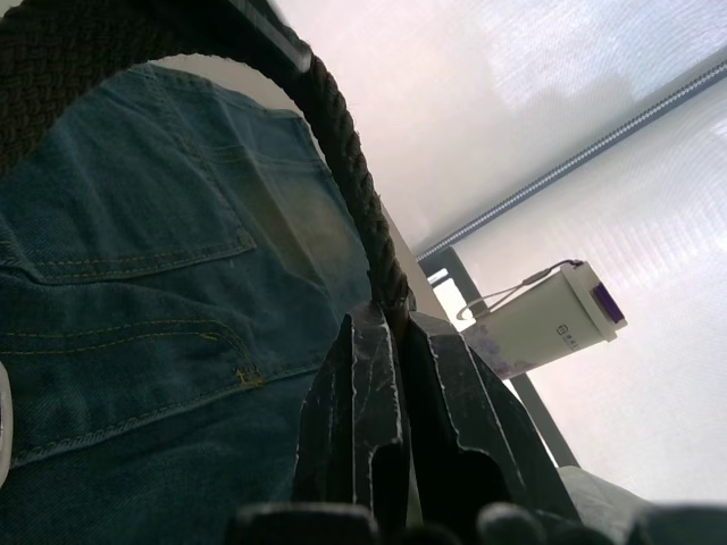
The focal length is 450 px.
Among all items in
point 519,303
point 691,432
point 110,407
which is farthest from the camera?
point 691,432

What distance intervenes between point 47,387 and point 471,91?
0.776 metres

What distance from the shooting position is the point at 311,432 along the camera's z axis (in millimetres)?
63

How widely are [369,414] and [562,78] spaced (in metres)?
0.817

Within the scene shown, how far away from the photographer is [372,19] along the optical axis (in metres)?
0.826

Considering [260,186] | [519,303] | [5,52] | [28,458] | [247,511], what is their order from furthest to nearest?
[519,303] > [260,186] > [28,458] > [5,52] > [247,511]

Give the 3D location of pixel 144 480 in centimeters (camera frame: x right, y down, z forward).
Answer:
(-8.2, 7.8, 16.4)

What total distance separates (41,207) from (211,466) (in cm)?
13.6

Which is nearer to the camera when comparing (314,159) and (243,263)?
(243,263)

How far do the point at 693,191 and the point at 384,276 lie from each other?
772 millimetres

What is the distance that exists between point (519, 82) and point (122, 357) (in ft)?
2.505

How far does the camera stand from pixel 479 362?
0.247 feet

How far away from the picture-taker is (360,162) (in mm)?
89

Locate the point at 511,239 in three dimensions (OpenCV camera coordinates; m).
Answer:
(0.250, -0.054, 0.758)

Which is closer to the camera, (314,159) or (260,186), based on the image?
(260,186)

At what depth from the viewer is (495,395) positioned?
69 mm

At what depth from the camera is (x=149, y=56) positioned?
8.1 centimetres

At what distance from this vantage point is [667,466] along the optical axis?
2.117 ft

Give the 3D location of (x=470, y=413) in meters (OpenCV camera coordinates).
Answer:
(0.015, 0.021, 0.064)

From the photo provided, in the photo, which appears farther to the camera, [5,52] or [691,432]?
[691,432]

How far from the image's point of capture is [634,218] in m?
0.696

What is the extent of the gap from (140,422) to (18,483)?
44mm

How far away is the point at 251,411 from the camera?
22.2 centimetres
